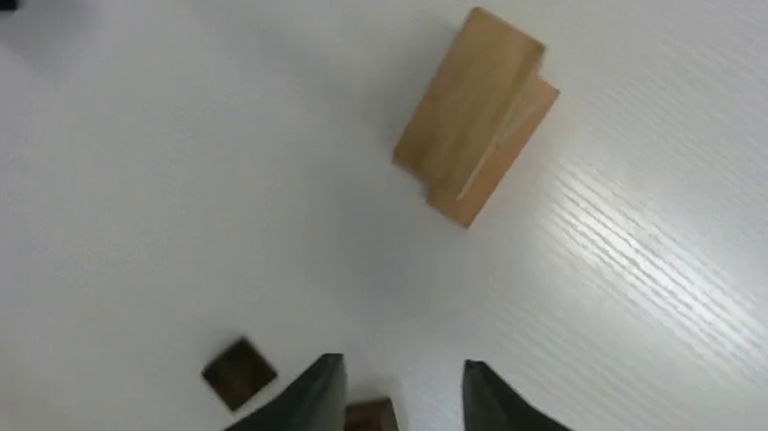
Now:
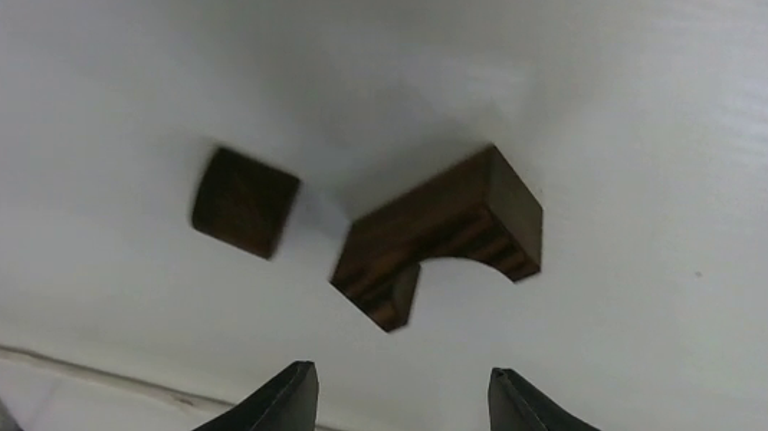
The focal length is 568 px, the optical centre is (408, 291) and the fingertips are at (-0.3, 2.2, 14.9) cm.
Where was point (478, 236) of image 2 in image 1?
out of view
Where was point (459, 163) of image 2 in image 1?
[371, 401]
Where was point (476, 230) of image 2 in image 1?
out of view
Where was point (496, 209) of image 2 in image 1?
[382, 424]
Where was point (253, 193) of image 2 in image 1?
[250, 371]
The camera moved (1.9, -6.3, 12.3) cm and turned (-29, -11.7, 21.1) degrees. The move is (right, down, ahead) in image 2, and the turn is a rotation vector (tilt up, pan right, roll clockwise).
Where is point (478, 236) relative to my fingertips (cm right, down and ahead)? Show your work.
Match in image 1: out of view, so can't triangulate
Depth ≈ 15.4 cm
Right of the camera = (x - centre x) * depth / focal length = (478 - 408) * 15.4 / 568 = 1.9 cm
Down from the camera = (y - centre y) * depth / focal length = (236 - 291) * 15.4 / 568 = -1.5 cm
Offset = (right, down, depth) - fingertips = (1.9, -1.5, 15.4) - (-0.3, 2.2, 14.9) = (2.2, -3.7, 0.5) cm
Would the fingertips close on that exact spot? no
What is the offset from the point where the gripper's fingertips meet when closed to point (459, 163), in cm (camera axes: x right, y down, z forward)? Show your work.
Match in image 1: (371, 401)
Lens distortion: small
With the camera's turn undone = (371, 401) rotated by (29, 11.7, -21.1) degrees = (477, 95)
Parallax in y = 95 - 163 = -68 px
Pixels from centre = 95 - 291 = -196 px
Depth = (focal length * move down - pixels from centre * move ahead) / parallax = (568 * (-6.3) - (-196) * 12.3) / (-68) = (-3578.4 - (-2410.8)) / (-68) = -1167.6 / (-68) = 17.2 cm
Right of the camera = (x - centre x) * depth / focal length = (459 - 408) * 17.2 / 568 = 1.5 cm
Down from the camera = (y - centre y) * depth / focal length = (163 - 291) * 17.2 / 568 = -3.9 cm
Offset = (right, down, depth) - fingertips = (1.5, -3.9, 17.2) - (-0.3, 2.2, 14.9) = (1.8, -6.1, 2.3) cm
Would the fingertips close on that exact spot? no
